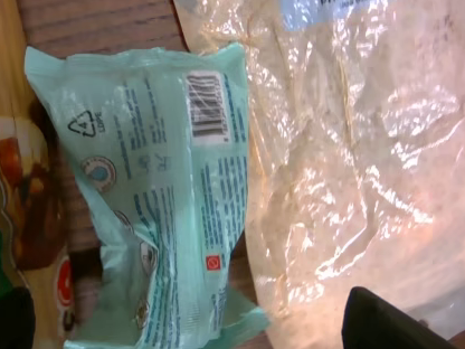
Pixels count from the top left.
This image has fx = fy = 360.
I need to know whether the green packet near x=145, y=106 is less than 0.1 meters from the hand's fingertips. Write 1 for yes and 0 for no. 1
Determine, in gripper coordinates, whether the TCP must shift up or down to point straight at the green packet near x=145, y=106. up
